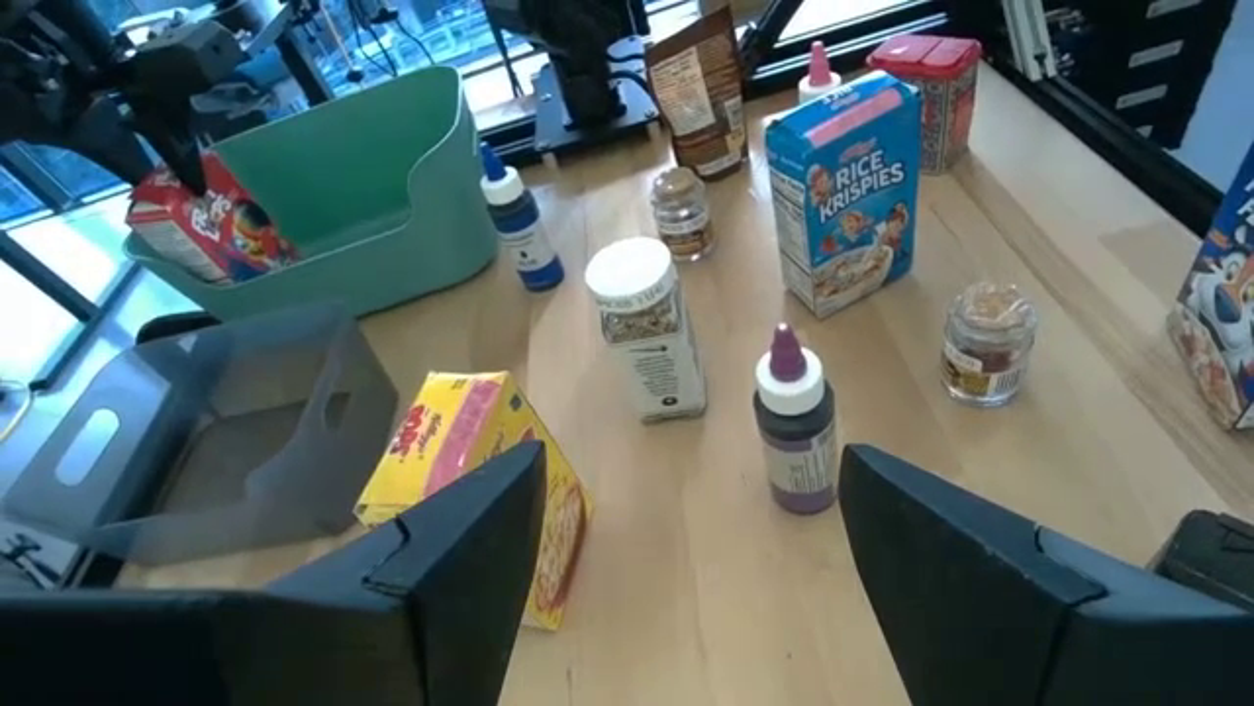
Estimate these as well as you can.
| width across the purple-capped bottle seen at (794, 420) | 0.033 meters. |
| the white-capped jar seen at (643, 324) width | 0.044 meters. |
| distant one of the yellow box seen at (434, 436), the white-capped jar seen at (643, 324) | The white-capped jar. |
